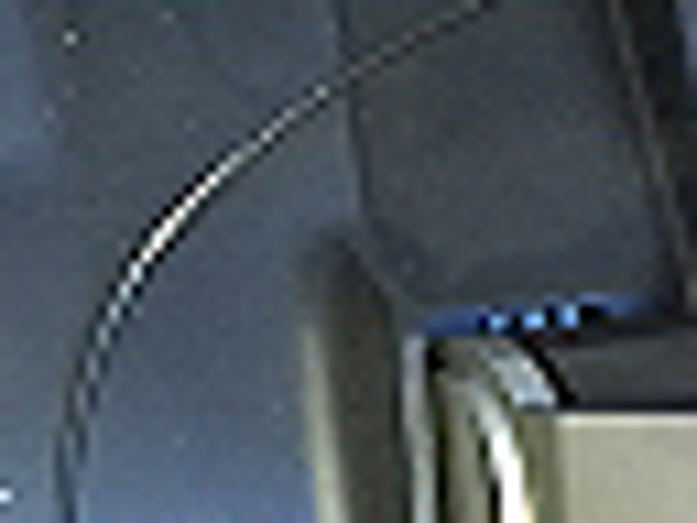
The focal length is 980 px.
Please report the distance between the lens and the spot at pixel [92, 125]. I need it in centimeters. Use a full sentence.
The camera is separated from the spot at pixel [92, 125] by 41.8 cm.

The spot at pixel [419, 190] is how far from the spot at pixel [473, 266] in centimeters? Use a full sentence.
From the spot at pixel [473, 266] to the spot at pixel [419, 190] it is 4.7 cm.

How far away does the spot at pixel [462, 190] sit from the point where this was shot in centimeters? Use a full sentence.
The spot at pixel [462, 190] is at a depth of 50.2 cm.

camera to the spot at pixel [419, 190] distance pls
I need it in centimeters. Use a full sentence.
From the viewpoint of this photo, the spot at pixel [419, 190] is 49.4 cm away.

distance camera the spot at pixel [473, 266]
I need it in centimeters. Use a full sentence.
The distance between the lens and the spot at pixel [473, 266] is 49.1 cm.

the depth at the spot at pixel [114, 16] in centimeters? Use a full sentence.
Looking through the camera, the spot at pixel [114, 16] is about 43.2 cm away.

